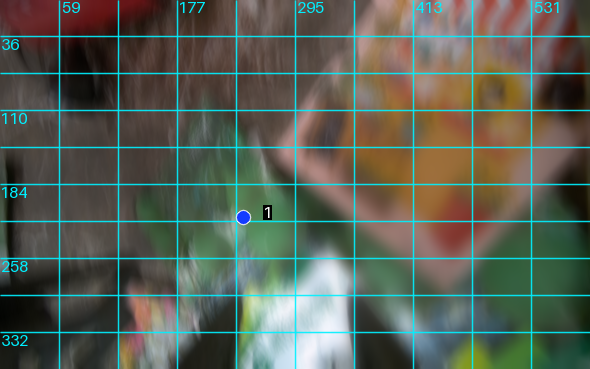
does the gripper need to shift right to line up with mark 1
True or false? False
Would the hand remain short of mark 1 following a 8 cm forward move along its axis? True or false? False
